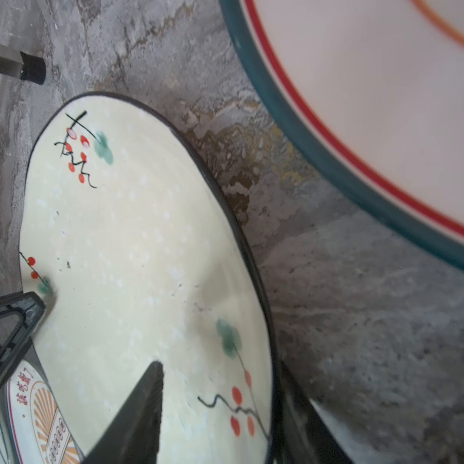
Euclidean distance, fingertips → the cream floral plate at pixel <136, 260> (inches)? Tell me briefly. -> The cream floral plate at pixel <136, 260> is 2.6 inches away.
